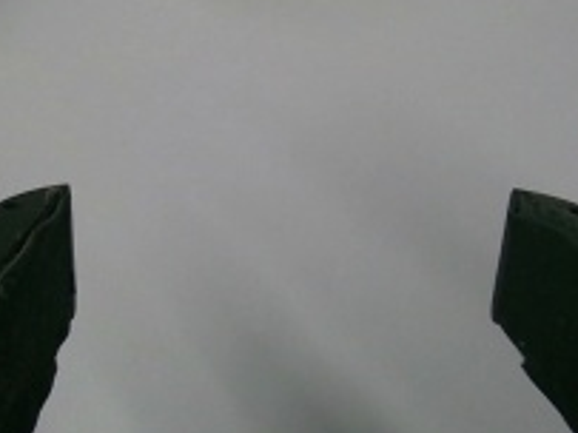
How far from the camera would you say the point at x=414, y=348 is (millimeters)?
about 156 mm
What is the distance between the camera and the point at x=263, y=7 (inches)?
about 9.6 in
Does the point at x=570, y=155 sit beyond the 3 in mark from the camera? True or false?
true
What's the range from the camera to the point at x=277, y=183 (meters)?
about 0.191 m
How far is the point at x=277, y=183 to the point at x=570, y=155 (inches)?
about 3.3 in
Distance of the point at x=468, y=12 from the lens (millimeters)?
about 222 mm
